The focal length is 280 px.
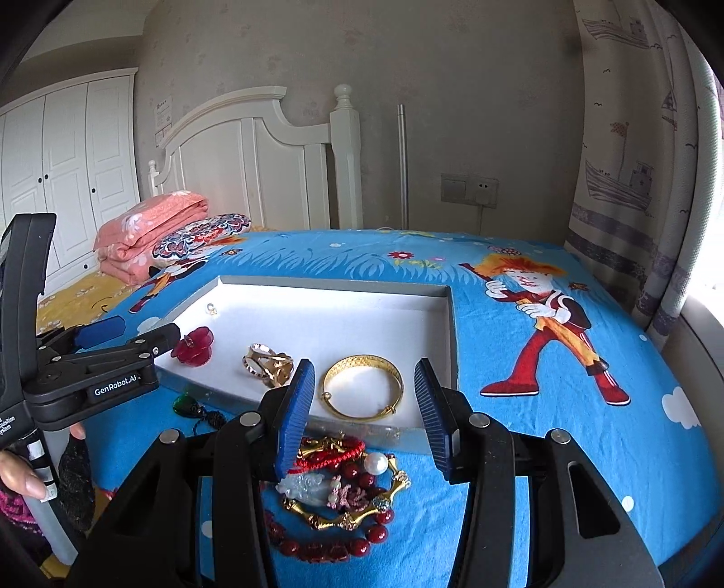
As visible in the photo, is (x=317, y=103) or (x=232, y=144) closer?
(x=317, y=103)

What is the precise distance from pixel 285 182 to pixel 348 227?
32.1 centimetres

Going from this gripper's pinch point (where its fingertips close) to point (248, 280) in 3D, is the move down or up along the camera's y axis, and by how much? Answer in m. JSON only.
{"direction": "up", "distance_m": 0.061}

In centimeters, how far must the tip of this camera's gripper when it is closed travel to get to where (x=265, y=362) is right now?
10.5

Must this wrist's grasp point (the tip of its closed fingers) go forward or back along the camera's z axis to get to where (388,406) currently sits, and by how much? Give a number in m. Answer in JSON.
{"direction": "forward", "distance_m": 0.057}

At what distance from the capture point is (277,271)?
42.6cm

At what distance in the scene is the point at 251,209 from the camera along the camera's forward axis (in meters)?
1.092

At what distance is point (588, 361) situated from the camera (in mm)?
203

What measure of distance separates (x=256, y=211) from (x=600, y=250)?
3.886 ft

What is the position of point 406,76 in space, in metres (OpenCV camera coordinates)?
(0.130, -0.690, 0.656)

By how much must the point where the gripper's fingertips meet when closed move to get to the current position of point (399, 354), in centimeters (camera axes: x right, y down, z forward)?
(3.0, 1.2, 10.9)

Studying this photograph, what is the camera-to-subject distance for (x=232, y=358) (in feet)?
0.788

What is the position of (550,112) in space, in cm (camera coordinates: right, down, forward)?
(53.4, -53.5, 52.8)

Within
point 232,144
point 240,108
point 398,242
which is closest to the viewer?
point 398,242

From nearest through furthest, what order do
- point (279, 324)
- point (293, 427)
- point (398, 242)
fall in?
point (293, 427), point (279, 324), point (398, 242)

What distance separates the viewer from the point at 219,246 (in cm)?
55.0

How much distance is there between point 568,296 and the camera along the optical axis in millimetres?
312

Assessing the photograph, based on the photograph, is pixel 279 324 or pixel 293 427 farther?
pixel 279 324

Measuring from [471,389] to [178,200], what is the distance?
137.6 cm

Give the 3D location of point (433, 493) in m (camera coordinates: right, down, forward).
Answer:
(0.040, 0.113, 0.130)

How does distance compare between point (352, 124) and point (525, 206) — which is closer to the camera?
point (525, 206)

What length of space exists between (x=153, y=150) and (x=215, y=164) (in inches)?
36.29

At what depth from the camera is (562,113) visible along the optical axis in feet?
1.674

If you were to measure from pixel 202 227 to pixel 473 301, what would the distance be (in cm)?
91.0

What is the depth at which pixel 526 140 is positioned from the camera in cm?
60.8

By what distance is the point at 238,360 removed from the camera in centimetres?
23.9

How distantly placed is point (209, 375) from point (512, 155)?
86.7cm
